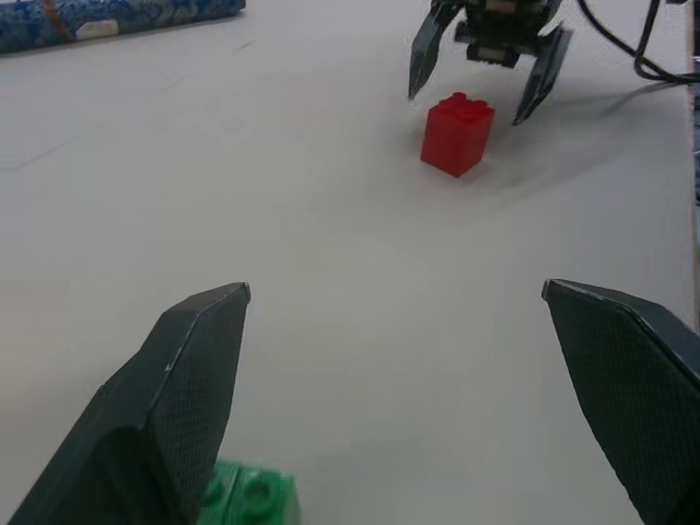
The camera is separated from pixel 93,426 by 0.057m.
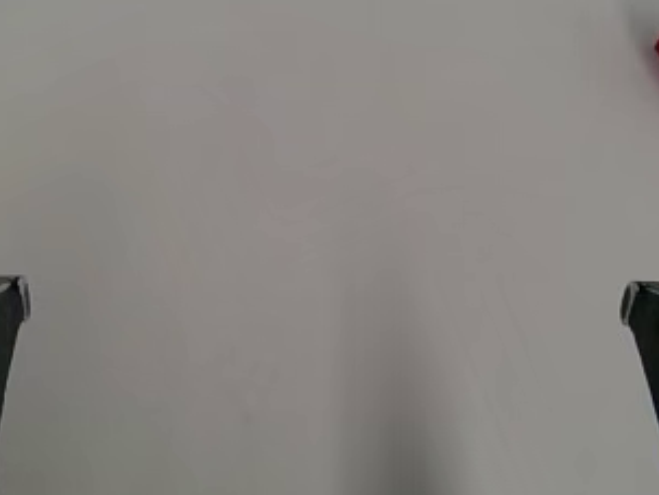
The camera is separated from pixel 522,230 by 0.179m.
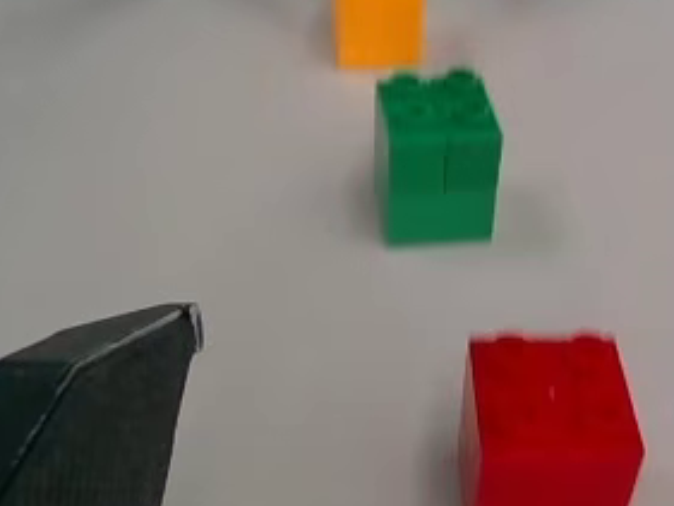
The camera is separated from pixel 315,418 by 0.221m.
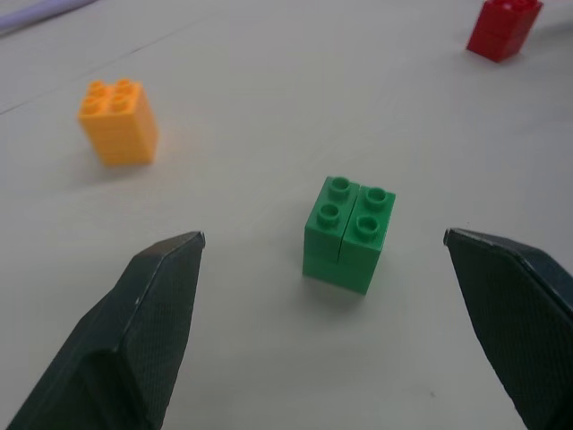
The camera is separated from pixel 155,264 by 0.071m.
